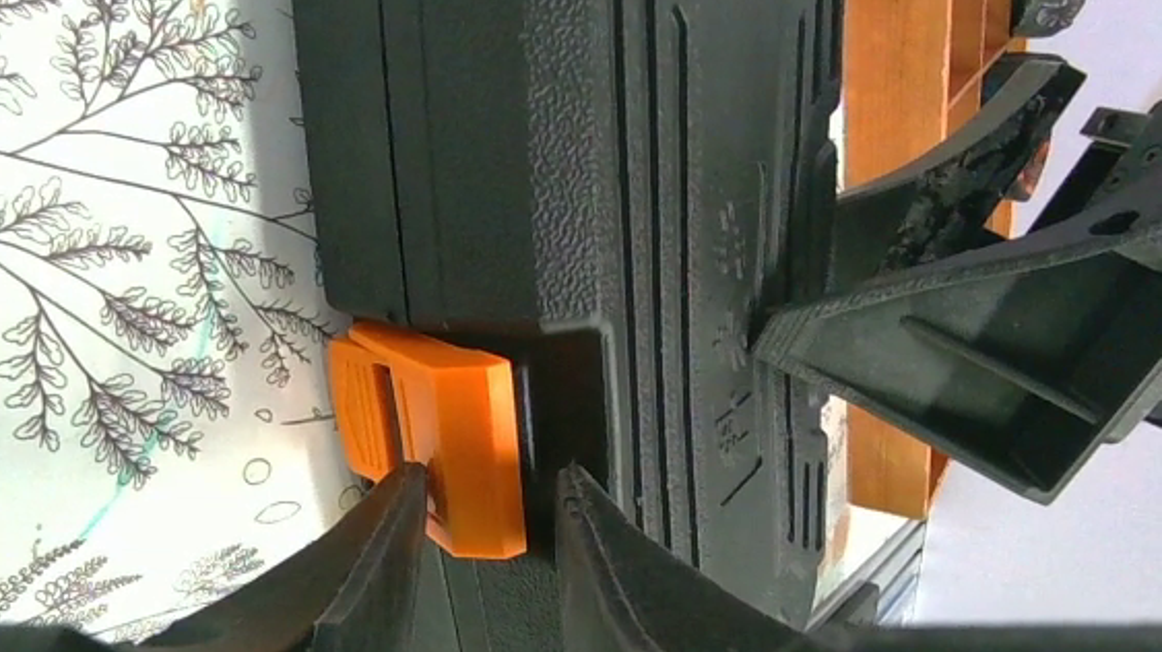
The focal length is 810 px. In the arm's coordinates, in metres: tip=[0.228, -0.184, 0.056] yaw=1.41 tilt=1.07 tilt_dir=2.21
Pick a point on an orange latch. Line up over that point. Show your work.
Orange latch: at (422, 399)
Going straight down, the gripper lands at: (487, 477)
Offset right in the picture: about -0.011 m
Offset up in the picture: about 0.016 m
Picture right, in the arm's axes = (cos(yaw), sin(yaw)) = (cos(1.41), sin(1.41)) = (0.160, 0.987)
Picture up, in the arm's axes = (-sin(yaw), cos(yaw)) = (-0.987, 0.160)
Move = offset right * picture right + offset up * picture up = -0.011 * (0.160, 0.987) + 0.016 * (-0.987, 0.160) = (-0.018, -0.008) m
Goal = tip + move = (0.228, -0.184) + (-0.018, -0.008) = (0.210, -0.192) m
Length of the move = sqrt((-0.018)^2 + (-0.008)^2) = 0.01970 m
Lined up before the move (within 0.02 m)? 0.01970 < 0.02, so yes
